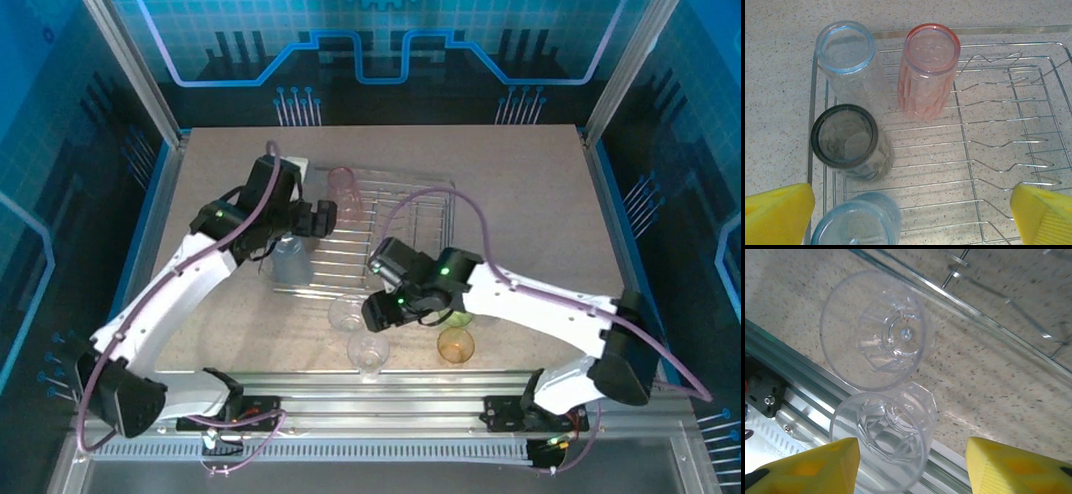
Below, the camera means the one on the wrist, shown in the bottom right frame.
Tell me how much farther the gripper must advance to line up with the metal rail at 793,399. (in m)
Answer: Close to 0.179 metres.
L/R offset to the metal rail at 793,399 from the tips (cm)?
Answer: Just about 17.4 centimetres left.
